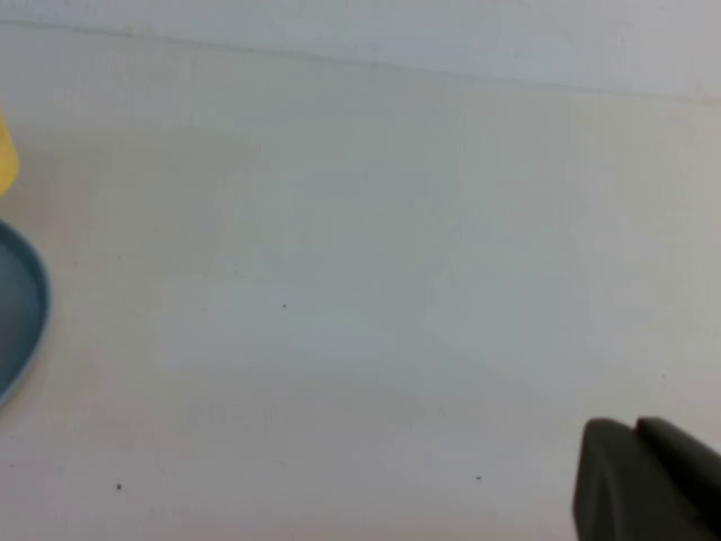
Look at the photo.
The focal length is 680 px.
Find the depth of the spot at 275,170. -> 0.435 m
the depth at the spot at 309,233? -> 0.388 m
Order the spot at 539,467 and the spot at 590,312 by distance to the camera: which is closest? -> the spot at 539,467
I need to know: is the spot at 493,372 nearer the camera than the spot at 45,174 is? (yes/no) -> yes
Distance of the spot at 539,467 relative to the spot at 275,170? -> 0.245 m
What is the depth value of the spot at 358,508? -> 0.265 m
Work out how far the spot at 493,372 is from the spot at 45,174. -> 0.277 m
